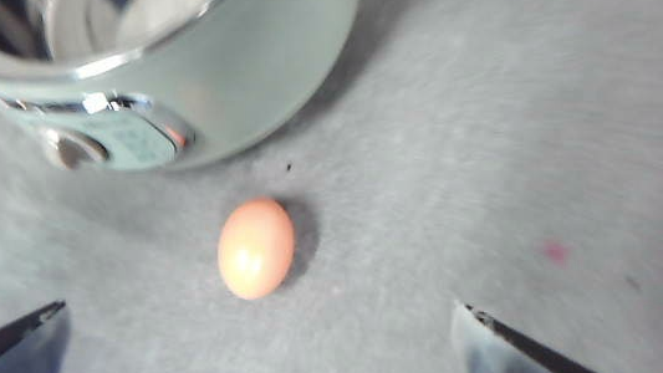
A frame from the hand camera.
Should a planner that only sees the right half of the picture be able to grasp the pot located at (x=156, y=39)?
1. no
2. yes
1.
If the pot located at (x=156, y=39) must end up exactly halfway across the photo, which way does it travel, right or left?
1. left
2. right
2.
